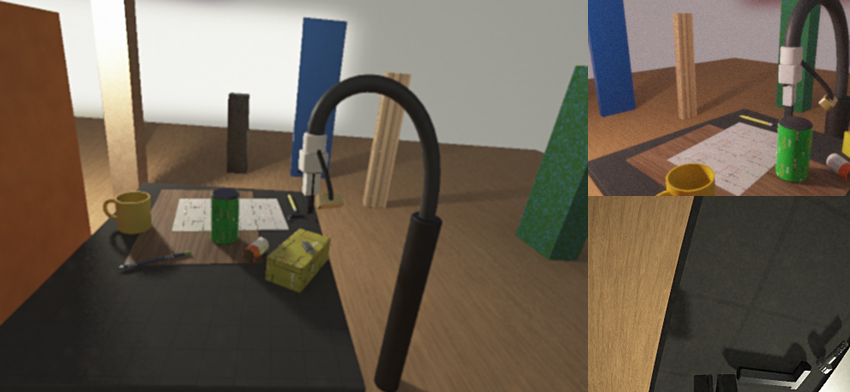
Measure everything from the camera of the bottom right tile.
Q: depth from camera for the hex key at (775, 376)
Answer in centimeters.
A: 12.6 centimeters
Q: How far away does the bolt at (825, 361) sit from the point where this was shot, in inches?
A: 4.8 inches
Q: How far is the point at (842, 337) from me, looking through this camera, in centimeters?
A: 12.1 centimeters
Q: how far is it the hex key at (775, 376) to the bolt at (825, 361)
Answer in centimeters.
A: 2.9 centimeters
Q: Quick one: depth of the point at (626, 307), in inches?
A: 34.5 inches
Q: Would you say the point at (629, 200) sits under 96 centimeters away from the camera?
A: yes
